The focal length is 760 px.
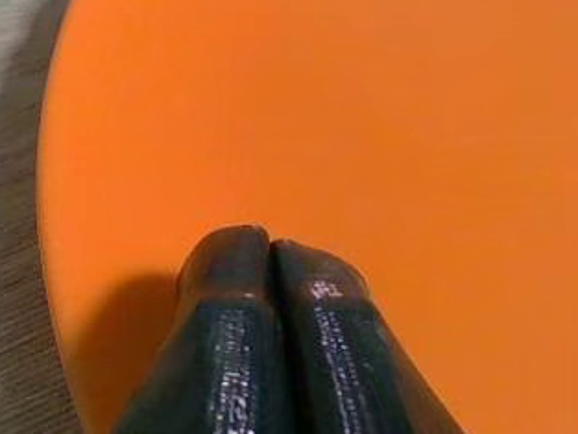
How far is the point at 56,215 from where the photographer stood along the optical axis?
0.121m

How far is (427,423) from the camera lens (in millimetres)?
67

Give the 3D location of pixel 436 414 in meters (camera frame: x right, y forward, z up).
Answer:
(0.013, 0.069, -0.018)

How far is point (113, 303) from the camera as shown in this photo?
4.43 inches

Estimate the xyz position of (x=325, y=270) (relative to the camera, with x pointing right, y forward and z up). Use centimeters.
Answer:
(0.4, 8.2, -0.6)

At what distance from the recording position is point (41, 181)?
12.5 centimetres

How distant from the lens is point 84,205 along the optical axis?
4.89 inches

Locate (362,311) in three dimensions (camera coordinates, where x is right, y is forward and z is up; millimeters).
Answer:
(7, 75, -9)

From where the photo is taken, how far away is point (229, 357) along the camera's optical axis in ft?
0.217

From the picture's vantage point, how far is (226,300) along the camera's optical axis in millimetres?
73

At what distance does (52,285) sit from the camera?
0.113m

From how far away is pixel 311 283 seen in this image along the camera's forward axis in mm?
79
